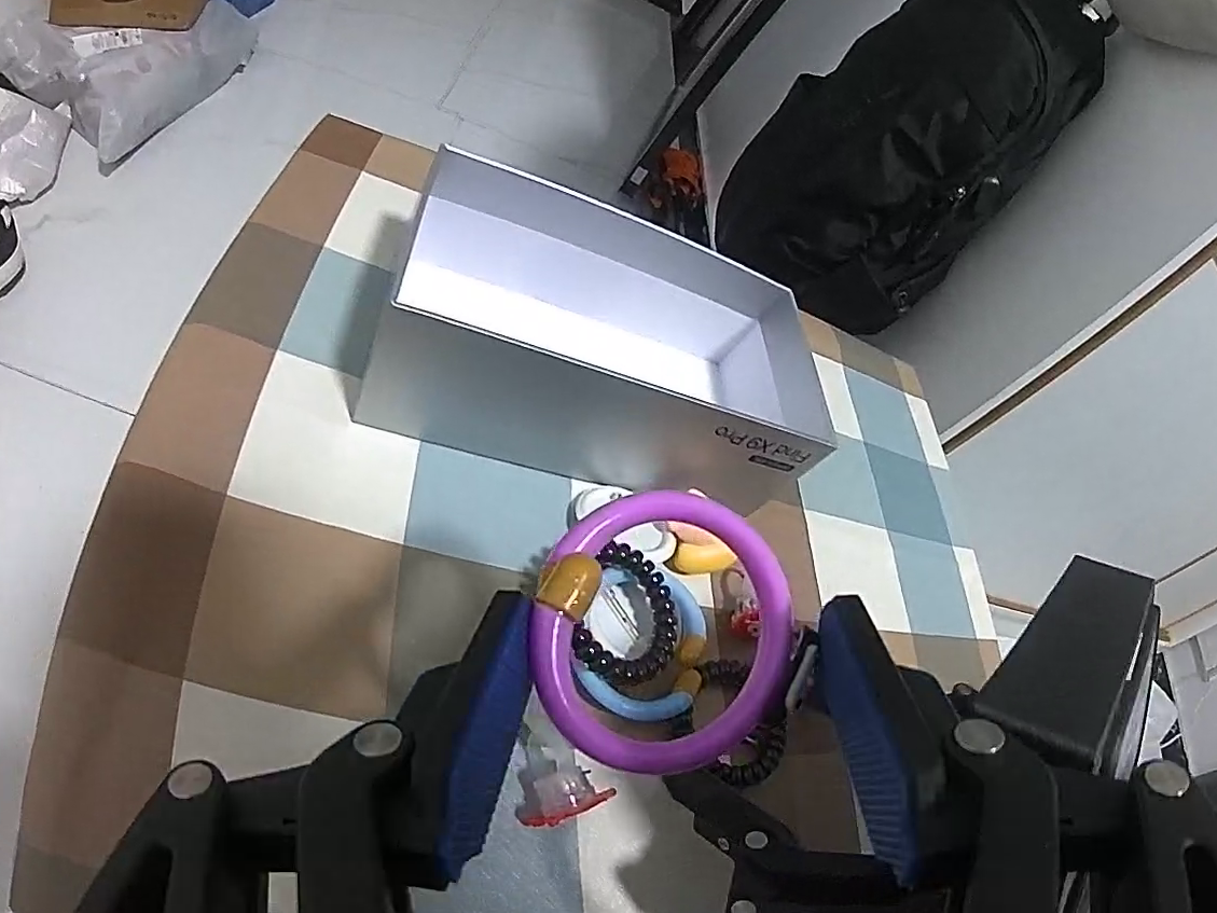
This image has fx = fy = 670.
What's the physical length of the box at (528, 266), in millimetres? Taking its longest dimension, the box at (528, 266) measures about 195 millimeters.
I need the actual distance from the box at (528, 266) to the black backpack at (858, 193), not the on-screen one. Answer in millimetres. The straight-line distance between the box at (528, 266) and the black backpack at (858, 193) is 380 millimeters.
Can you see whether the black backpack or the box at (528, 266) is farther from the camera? Of the black backpack and the box at (528, 266), the more distant from the viewpoint is the black backpack.
